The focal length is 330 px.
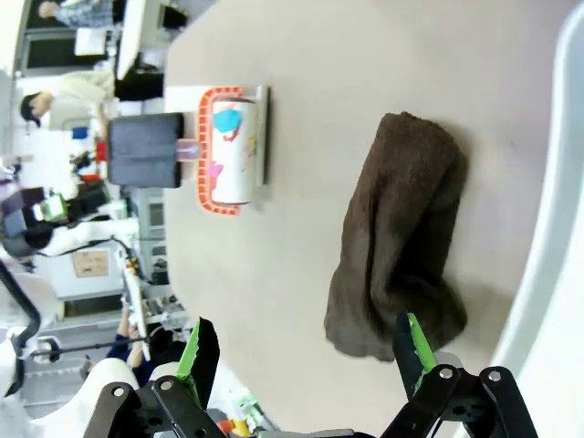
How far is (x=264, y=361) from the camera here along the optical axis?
0.43 m

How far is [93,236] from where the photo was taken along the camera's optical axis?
6.237ft

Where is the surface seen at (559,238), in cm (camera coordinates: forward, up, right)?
(12.1, -0.6, 12.6)

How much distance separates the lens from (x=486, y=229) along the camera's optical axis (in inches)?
6.84

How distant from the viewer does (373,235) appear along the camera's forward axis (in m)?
0.17

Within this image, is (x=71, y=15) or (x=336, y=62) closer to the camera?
(x=336, y=62)

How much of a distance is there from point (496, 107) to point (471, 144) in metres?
0.03

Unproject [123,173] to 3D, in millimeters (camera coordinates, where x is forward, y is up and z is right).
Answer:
(357, 61, -199)

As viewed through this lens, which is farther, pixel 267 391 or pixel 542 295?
pixel 267 391

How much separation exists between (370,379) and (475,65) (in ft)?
0.83

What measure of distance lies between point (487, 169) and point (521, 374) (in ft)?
0.40

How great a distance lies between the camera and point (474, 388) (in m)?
0.08

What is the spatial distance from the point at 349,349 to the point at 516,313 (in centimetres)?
11.2

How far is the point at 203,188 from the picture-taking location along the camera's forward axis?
1.166 ft

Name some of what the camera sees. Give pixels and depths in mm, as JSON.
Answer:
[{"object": "roller", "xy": [232, 150], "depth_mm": 324}, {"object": "cloth", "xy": [401, 236], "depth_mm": 161}]

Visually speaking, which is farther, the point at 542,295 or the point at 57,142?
the point at 57,142

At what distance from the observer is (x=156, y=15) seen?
1.20m

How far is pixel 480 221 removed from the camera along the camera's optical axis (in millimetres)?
177
